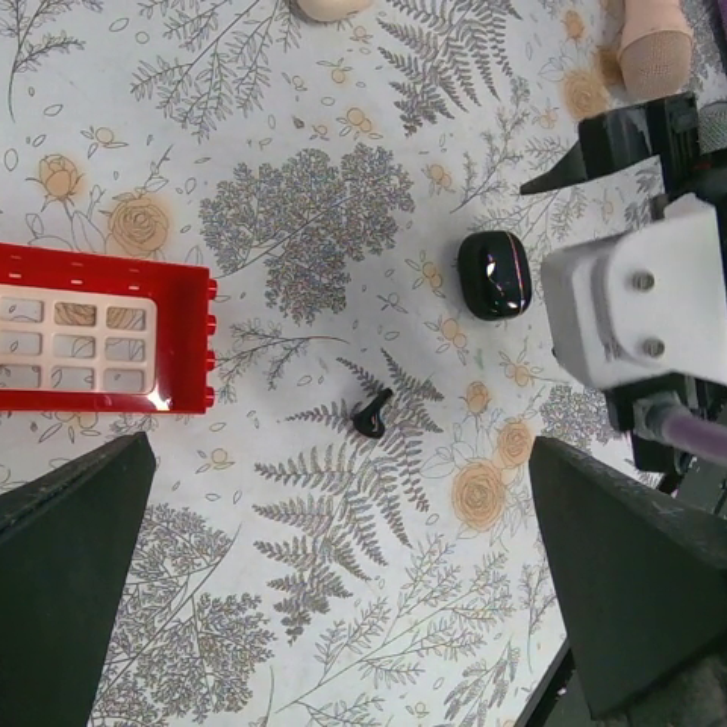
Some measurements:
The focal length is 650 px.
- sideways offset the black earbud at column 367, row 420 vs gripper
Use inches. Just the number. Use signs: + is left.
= -0.5
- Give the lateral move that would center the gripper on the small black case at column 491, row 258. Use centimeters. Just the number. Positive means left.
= -8.6
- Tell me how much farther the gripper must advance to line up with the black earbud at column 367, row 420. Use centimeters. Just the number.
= 11.7
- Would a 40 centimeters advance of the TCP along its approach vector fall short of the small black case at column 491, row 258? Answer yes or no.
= no
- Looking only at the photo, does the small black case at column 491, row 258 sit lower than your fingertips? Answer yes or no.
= no
